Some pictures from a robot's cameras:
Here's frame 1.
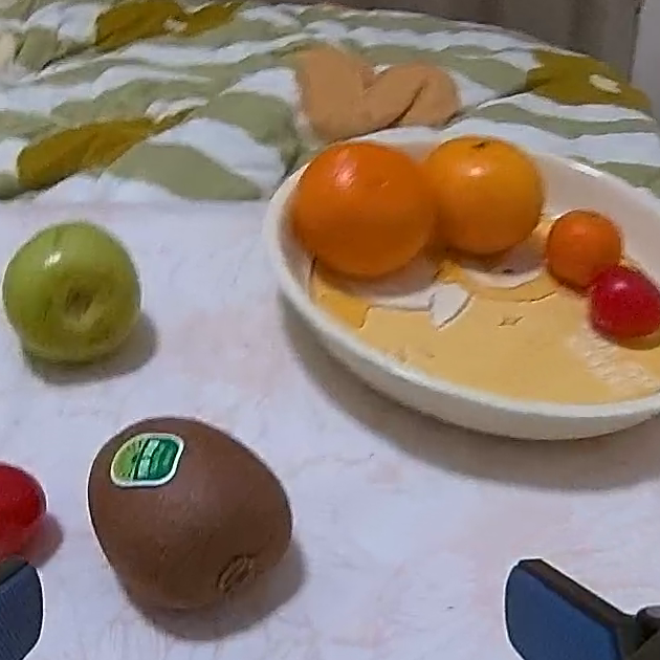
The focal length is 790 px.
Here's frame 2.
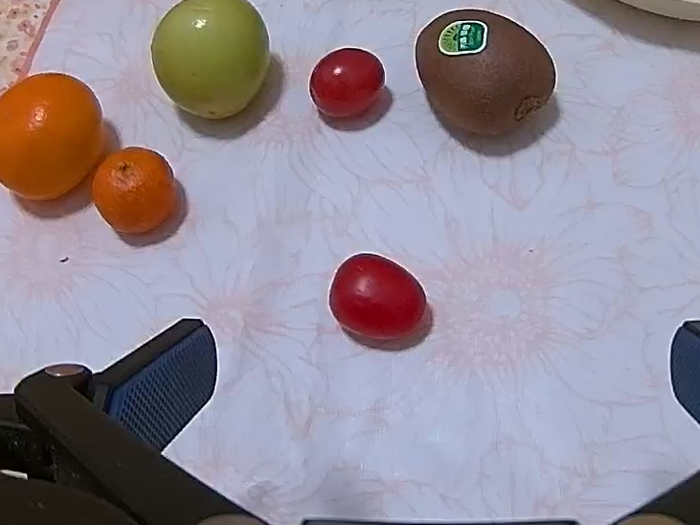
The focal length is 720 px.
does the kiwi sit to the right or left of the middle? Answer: Right
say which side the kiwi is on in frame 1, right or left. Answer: Left
